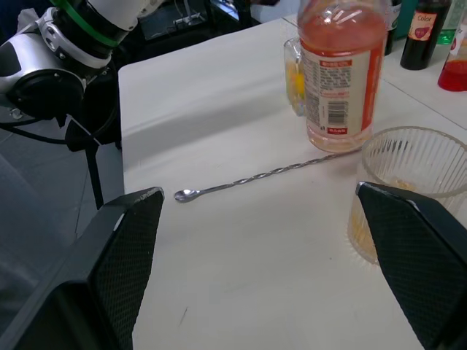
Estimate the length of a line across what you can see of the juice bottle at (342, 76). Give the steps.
Physical span ≈ 6.2 cm
Opposite edges: (304, 76), (379, 76)
Span in pixels = 379 - 304 = 75 px
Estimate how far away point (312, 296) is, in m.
0.224
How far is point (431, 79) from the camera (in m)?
0.399
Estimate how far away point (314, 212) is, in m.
0.278
